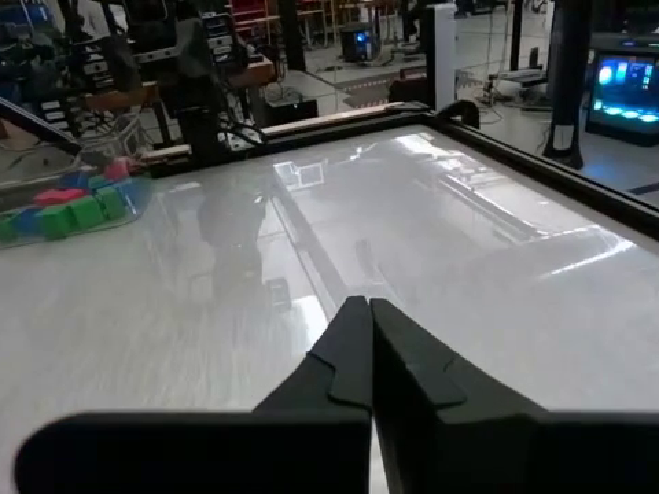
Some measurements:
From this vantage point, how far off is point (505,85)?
Approximately 188.1 inches.

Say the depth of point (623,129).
Approximately 130.6 inches.

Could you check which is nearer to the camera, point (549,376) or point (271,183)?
Point (549,376).

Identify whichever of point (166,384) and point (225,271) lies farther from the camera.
Point (225,271).

